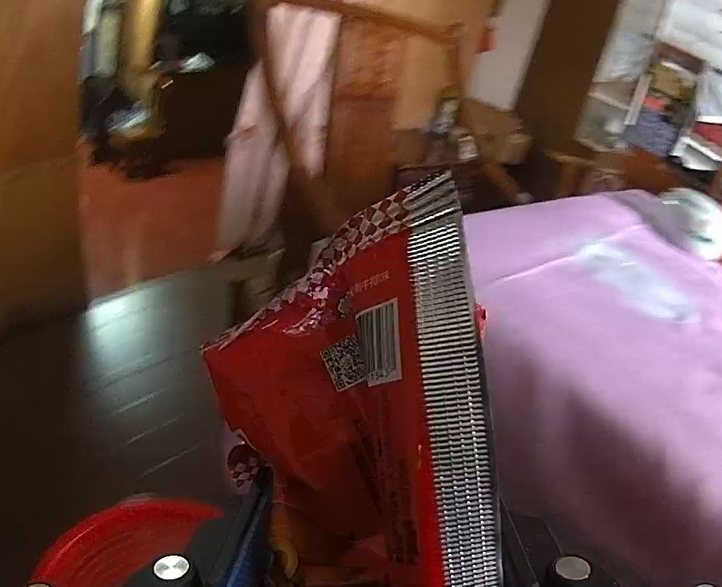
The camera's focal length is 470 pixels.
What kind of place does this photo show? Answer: A cluttered room in a home
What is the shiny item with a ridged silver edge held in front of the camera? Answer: A red snack bag
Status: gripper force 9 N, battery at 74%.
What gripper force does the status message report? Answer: The gripper force is 9 N.
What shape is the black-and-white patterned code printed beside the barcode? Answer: Square
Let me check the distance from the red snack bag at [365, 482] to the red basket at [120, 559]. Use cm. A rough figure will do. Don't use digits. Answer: Thirty-three centimetres.
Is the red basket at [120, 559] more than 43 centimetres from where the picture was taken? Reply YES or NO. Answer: NO.
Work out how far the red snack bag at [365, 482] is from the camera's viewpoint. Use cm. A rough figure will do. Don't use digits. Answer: Nine centimetres.
